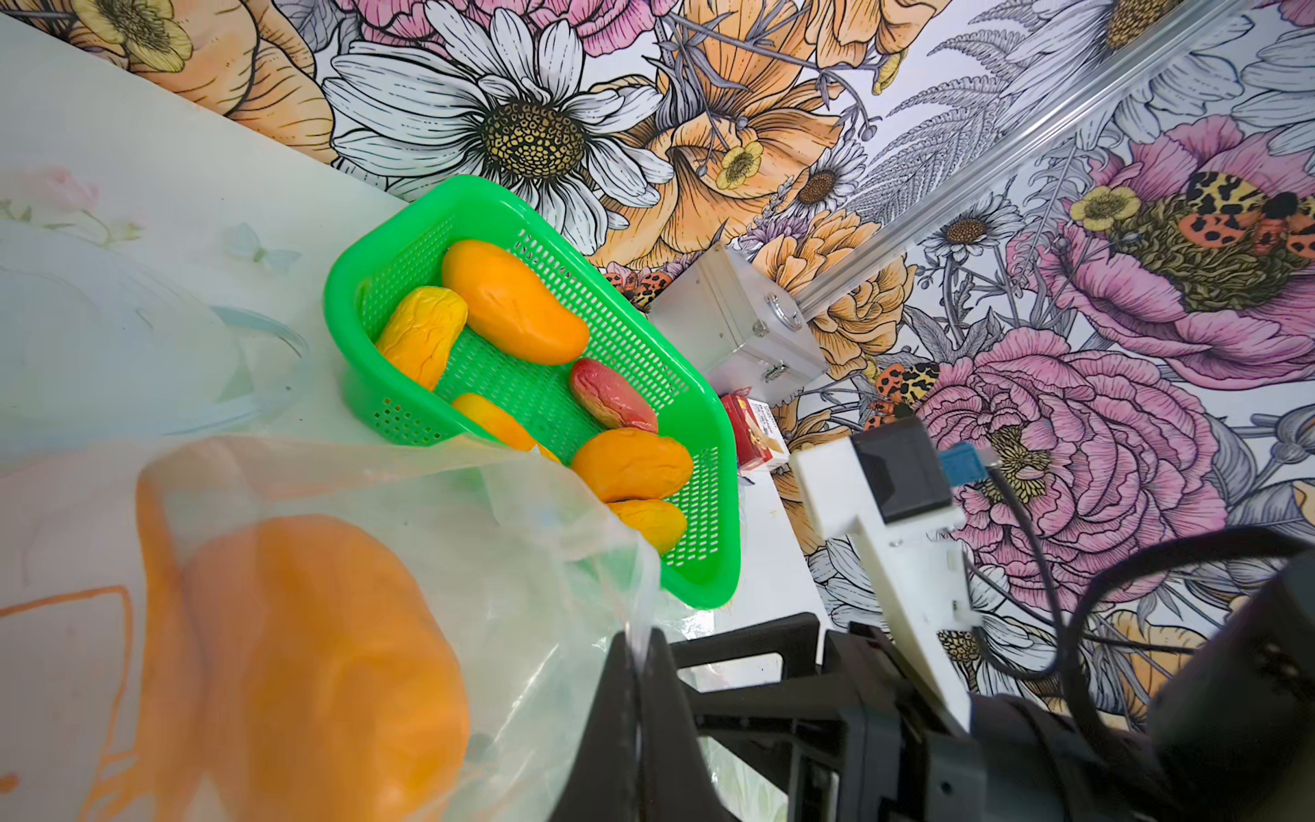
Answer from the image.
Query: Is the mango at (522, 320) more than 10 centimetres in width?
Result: No.
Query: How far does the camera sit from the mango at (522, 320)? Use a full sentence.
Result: From the look of it, the mango at (522, 320) is 42.9 centimetres from the camera.
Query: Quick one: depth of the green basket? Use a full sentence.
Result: The green basket is at a depth of 40.6 centimetres.
